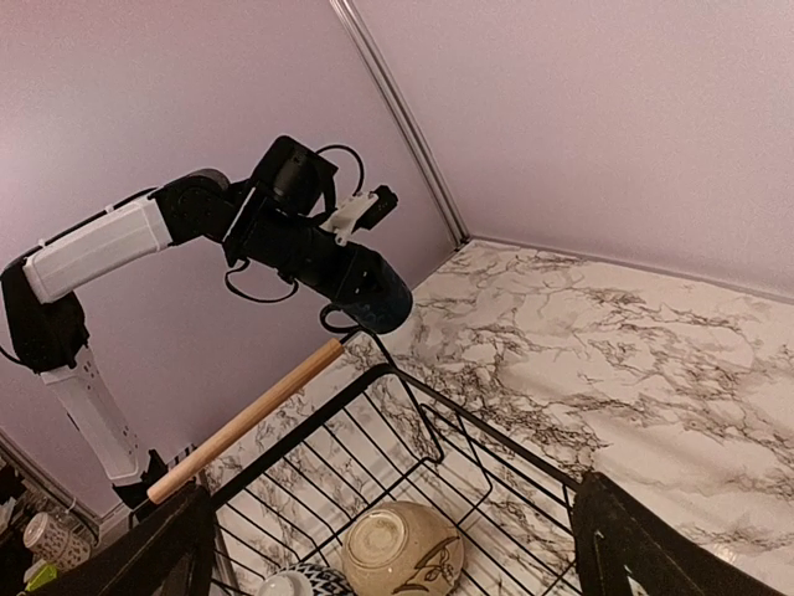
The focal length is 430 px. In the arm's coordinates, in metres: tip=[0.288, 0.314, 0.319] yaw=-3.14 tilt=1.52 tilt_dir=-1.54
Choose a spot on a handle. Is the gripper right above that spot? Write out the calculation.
Handle: pixel (331, 350)
Going straight down, the gripper lands: below the picture
Gap right in the picture ≈ -0.116 m
Gap up in the picture ≈ 0.270 m
Picture right, in the arm's axes = (cos(yaw), sin(yaw)) = (cos(-3.14), sin(-3.14)) = (-1.000, -0.002)
Picture up, in the arm's axes = (-sin(yaw), cos(yaw)) = (0.002, -1.000)
Move = gap right × picture right + gap up × picture up = -0.116 × (-1.000, -0.002) + 0.270 × (0.002, -1.000) = (0.117, -0.270) m
New position = tip + move = (0.288, 0.314) + (0.117, -0.270) = (0.405, 0.044) m
Distance to move = √(0.117² + (-0.270)²) = 0.294 m
Lined up (within 0.02 m)? 0.294 ≥ 0.02, so no
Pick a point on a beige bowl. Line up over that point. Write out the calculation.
Beige bowl: pixel (403, 549)
Going straight down, the gripper lands: below the picture
Gap right in the picture ≈ -0.096 m
Gap up in the picture ≈ 0.112 m
Picture right, in the arm's axes = (cos(yaw), sin(yaw)) = (cos(-3.14), sin(-3.14)) = (-1.000, -0.002)
Picture up, in the arm's axes = (-sin(yaw), cos(yaw)) = (0.002, -1.000)
Move = gap right × picture right + gap up × picture up = -0.096 × (-1.000, -0.002) + 0.112 × (0.002, -1.000) = (0.096, -0.112) m
New position = tip + move = (0.288, 0.314) + (0.096, -0.112) = (0.384, 0.202) m
Distance to move = √(0.096² + (-0.112)²) = 0.148 m
Lined up before the move (within 0.02 m)? 0.148 ≥ 0.02, so no
